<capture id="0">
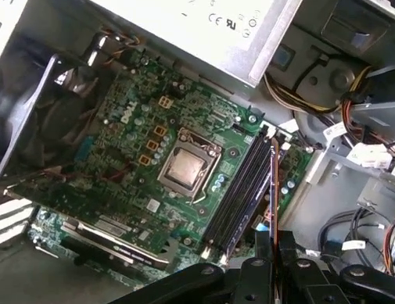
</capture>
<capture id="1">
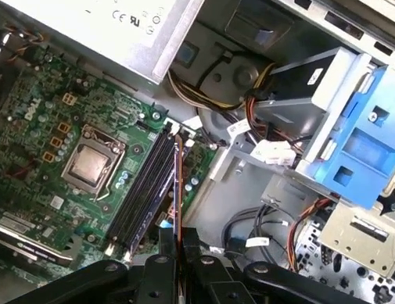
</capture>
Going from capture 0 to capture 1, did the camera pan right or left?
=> Right
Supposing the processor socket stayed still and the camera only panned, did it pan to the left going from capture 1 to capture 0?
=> Yes
